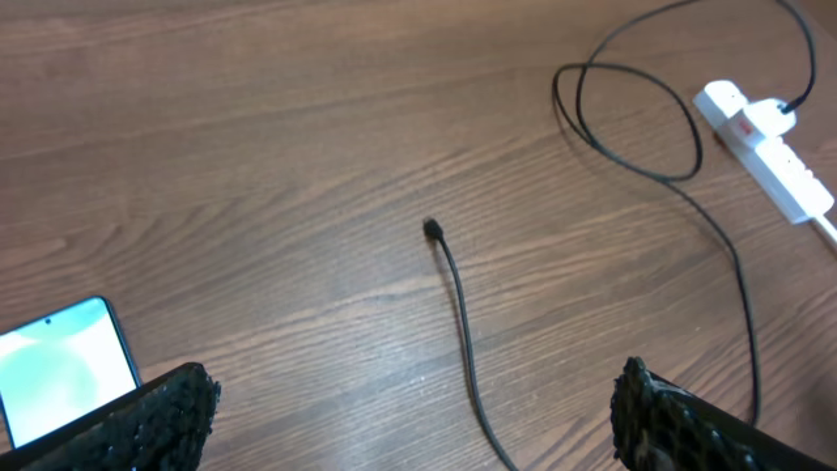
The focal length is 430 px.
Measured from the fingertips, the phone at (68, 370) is 31.8 centimeters away.
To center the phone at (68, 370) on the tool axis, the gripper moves 24.3 centimeters left and 14.0 centimeters down.
